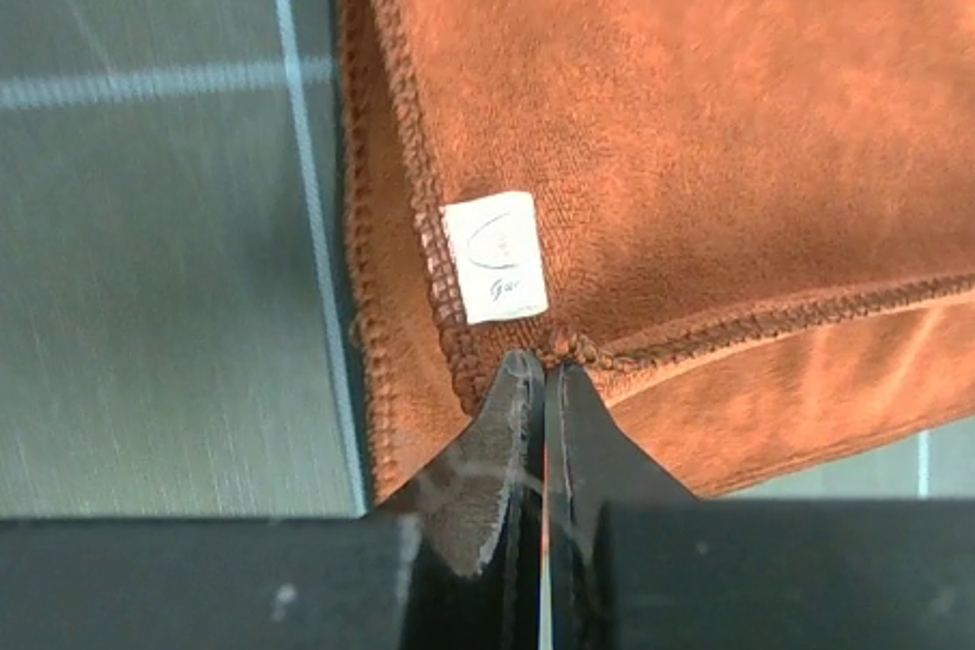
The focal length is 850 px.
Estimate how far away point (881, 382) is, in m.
0.279
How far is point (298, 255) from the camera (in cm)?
19.1
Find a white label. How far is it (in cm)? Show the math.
Pixel: (491, 231)
Endpoints: (486, 198), (510, 319)
Span in the image = √((510 − 486)² + (319 − 198)²) = 123 px
True span ≈ 2.7 cm
Distance from the camera = focal length × true span / span in the image = 850 × 2.7 / 123 = 18.7 cm
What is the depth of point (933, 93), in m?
0.263
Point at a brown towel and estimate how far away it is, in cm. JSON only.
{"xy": [793, 24], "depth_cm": 24.0}
